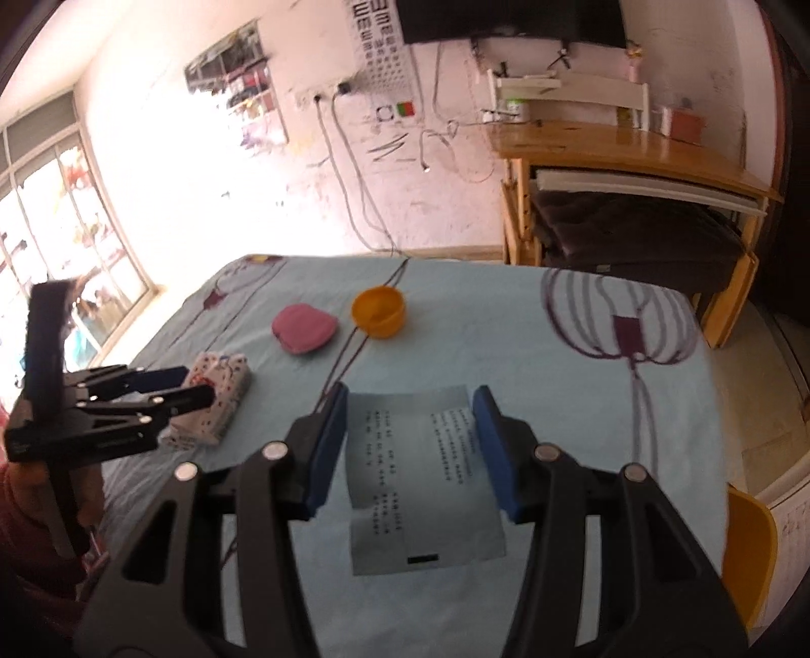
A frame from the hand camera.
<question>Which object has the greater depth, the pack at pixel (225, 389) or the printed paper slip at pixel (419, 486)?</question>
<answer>Probably the pack.</answer>
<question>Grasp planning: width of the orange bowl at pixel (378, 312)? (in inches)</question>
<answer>That'd be about 1.6 inches.</answer>
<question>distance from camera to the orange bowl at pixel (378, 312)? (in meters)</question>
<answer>Maybe 0.243 meters.</answer>
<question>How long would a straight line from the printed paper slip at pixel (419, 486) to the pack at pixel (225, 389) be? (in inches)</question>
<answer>approx 6.9 inches</answer>
